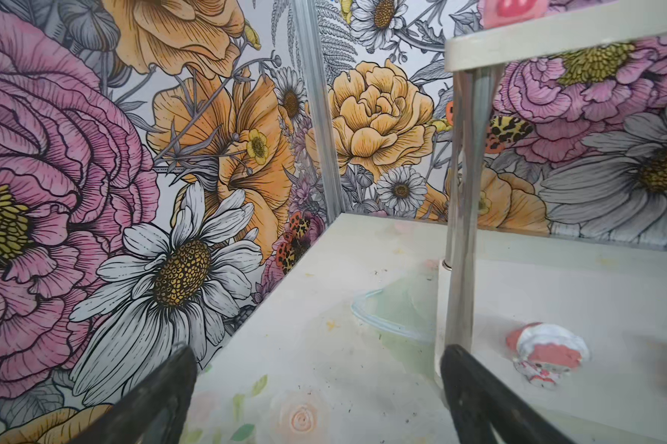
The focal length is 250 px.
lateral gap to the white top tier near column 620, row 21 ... right 129 millimetres
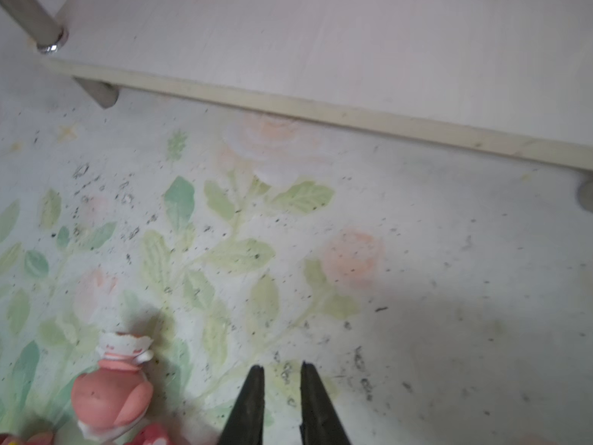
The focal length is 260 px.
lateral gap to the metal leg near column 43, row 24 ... left 198 millimetres
